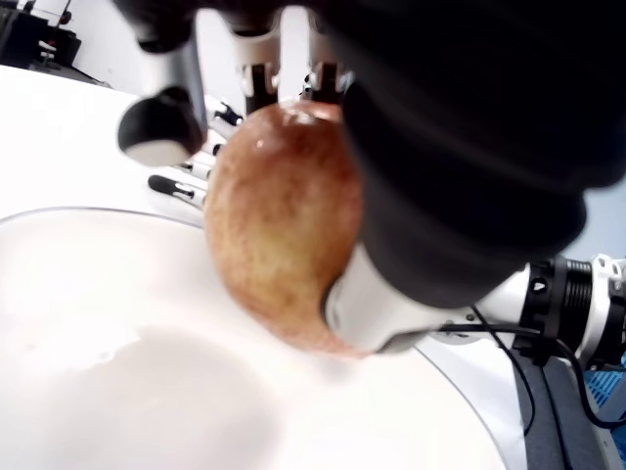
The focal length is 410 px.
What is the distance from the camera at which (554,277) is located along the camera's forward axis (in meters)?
0.166

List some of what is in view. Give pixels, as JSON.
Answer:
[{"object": "plate", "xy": [118, 393]}, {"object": "apple", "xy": [285, 230]}]

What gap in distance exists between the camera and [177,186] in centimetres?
28.2

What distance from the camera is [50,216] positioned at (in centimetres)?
11.1

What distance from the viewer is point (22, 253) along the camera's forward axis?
99 millimetres

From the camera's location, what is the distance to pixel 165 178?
0.920 ft

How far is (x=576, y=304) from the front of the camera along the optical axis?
6.31 inches

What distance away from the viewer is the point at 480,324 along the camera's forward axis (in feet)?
0.588

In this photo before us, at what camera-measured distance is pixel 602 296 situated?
6.03 inches
